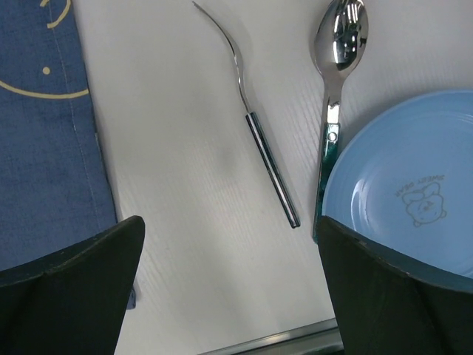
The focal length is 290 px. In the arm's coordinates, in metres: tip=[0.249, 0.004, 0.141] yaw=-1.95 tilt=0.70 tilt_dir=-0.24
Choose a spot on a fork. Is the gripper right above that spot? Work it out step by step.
Fork: pixel (266, 159)
Where the gripper would land: (245, 177)
Gap right in the image: about 0.018 m
Gap up in the image: about 0.019 m
Image right, in the arm's axes = (cos(yaw), sin(yaw)) = (cos(-1.95), sin(-1.95)) = (-0.370, -0.929)
Image up, in the arm's axes = (-sin(yaw), cos(yaw)) = (0.929, -0.370)
Move = gap right * image right + gap up * image up = 0.018 * (-0.370, -0.929) + 0.019 * (0.929, -0.370) = (0.011, -0.024) m
Target = tip + move = (0.249, 0.004) + (0.011, -0.024) = (0.260, -0.020) m
Length of the move = sqrt(0.011^2 + (-0.024)^2) = 0.026 m
Lined up (within 0.02 m)? 0.026 >= 0.02, so no
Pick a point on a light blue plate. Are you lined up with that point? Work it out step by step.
Light blue plate: pixel (414, 200)
Where the gripper would land: (245, 177)
Gap right in the image: about 0.155 m
Gap up in the image: about -0.016 m
Image right, in the arm's axes = (cos(yaw), sin(yaw)) = (cos(-1.95), sin(-1.95)) = (-0.370, -0.929)
Image up, in the arm's axes = (-sin(yaw), cos(yaw)) = (0.929, -0.370)
Move = gap right * image right + gap up * image up = 0.155 * (-0.370, -0.929) + (-0.016) * (0.929, -0.370) = (-0.072, -0.138) m
Target = tip + move = (0.249, 0.004) + (-0.072, -0.138) = (0.177, -0.134) m
Length of the move = sqrt((-0.072)^2 + (-0.138)^2) = 0.156 m
Lined up (within 0.02 m)? 0.156 >= 0.02, so no
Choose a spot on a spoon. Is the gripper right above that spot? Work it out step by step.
Spoon: pixel (340, 45)
Where the gripper would land: (245, 177)
Gap right in the image: about 0.074 m
Gap up in the image: about 0.112 m
Image right, in the arm's axes = (cos(yaw), sin(yaw)) = (cos(-1.95), sin(-1.95)) = (-0.370, -0.929)
Image up, in the arm's axes = (-sin(yaw), cos(yaw)) = (0.929, -0.370)
Move = gap right * image right + gap up * image up = 0.074 * (-0.370, -0.929) + 0.112 * (0.929, -0.370) = (0.077, -0.110) m
Target = tip + move = (0.249, 0.004) + (0.077, -0.110) = (0.326, -0.106) m
Length of the move = sqrt(0.077^2 + (-0.110)^2) = 0.134 m
Lined up (within 0.02 m)? 0.134 >= 0.02, so no
